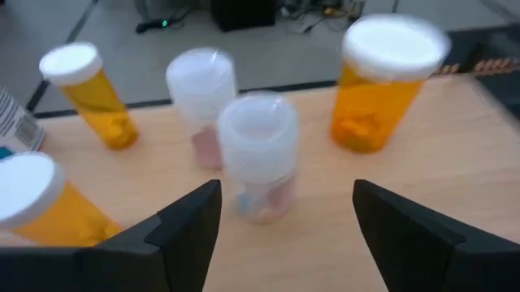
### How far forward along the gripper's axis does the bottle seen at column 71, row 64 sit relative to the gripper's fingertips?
0.031 m

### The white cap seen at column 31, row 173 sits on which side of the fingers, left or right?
left

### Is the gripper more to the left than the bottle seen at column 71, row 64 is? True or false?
false

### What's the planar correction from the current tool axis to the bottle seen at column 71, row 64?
left 0.100 m; up 0.051 m

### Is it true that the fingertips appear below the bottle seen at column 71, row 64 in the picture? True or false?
true

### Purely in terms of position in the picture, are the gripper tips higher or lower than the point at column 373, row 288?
higher

